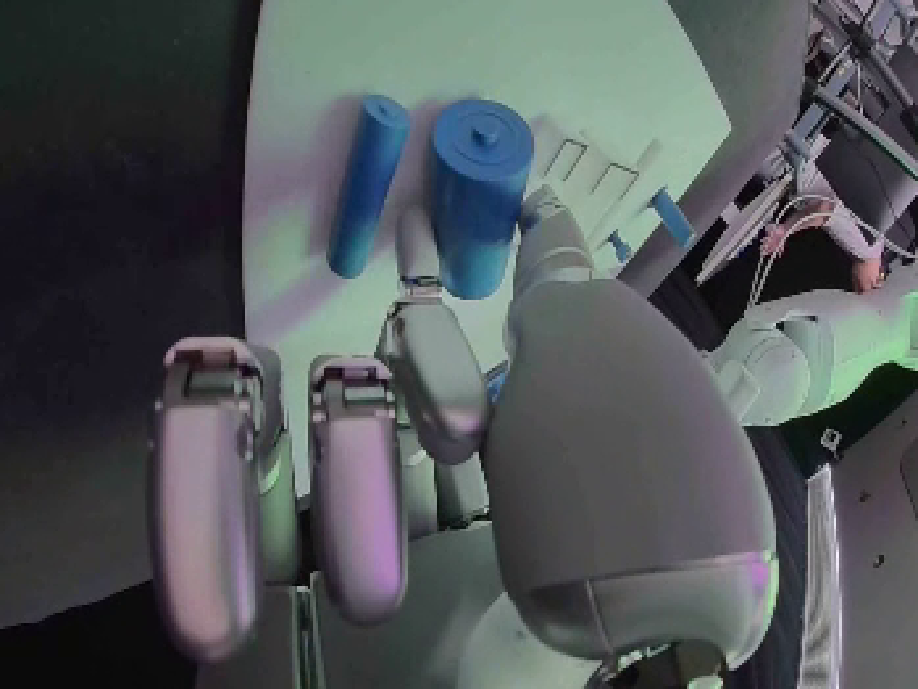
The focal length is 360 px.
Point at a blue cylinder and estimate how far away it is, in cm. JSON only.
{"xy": [480, 198], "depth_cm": 10.4}
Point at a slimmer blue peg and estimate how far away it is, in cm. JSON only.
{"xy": [364, 182], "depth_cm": 9.5}
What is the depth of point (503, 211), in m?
0.111
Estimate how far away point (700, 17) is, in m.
0.147
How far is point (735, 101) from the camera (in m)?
0.256
